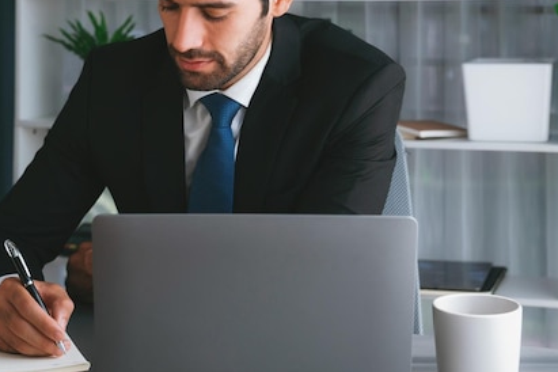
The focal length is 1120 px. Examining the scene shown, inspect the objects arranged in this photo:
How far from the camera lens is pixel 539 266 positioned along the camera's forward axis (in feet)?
10.1

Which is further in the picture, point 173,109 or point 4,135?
point 4,135

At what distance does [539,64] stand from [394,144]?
97 centimetres

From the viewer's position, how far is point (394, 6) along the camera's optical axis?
3119 millimetres

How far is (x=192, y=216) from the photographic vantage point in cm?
115

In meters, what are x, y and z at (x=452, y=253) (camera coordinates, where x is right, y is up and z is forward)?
(0.49, -0.19, 3.16)

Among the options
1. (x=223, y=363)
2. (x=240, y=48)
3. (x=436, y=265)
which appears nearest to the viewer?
(x=223, y=363)

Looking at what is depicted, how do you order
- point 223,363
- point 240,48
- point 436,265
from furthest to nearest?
point 436,265, point 240,48, point 223,363

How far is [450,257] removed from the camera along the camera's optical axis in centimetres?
316

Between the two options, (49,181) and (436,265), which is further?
(436,265)

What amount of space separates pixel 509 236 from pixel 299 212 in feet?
4.96

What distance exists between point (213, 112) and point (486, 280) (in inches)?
50.0

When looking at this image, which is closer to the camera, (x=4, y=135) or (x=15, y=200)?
(x=15, y=200)

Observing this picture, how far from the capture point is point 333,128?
1.78 meters

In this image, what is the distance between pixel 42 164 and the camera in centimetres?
185

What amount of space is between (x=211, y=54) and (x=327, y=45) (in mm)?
266

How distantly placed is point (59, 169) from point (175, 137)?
0.22 metres

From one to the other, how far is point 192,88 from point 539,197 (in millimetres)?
1569

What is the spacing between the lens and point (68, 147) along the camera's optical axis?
1855 millimetres

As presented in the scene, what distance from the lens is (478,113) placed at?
2734 millimetres

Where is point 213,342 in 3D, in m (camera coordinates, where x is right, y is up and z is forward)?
(-0.07, -0.16, 1.17)

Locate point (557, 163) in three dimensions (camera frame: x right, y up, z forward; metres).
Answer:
(0.76, 0.06, 3.03)

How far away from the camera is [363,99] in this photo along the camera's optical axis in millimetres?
1795
